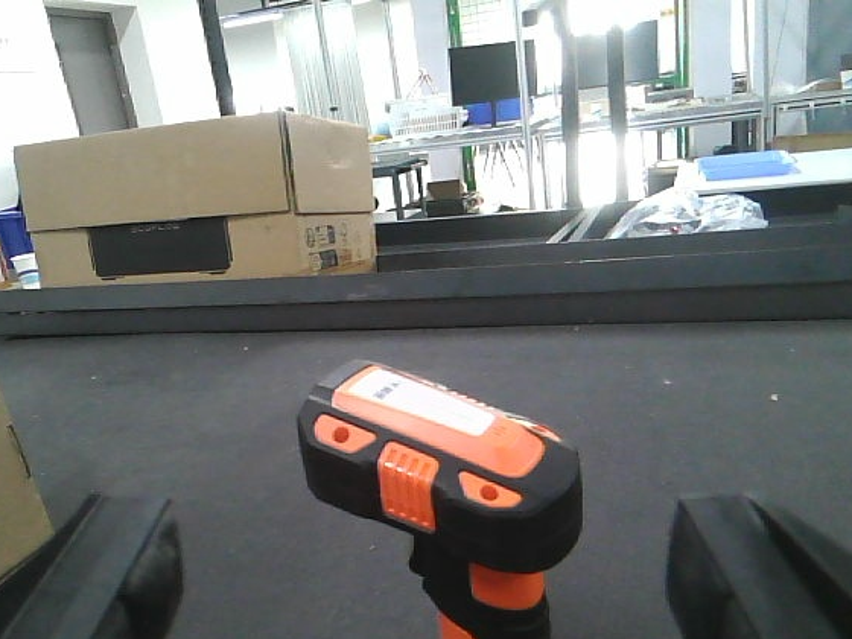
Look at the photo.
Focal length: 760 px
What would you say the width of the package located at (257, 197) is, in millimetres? About 219 mm
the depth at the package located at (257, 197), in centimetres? About 103.4 cm
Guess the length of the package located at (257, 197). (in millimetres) About 534 mm
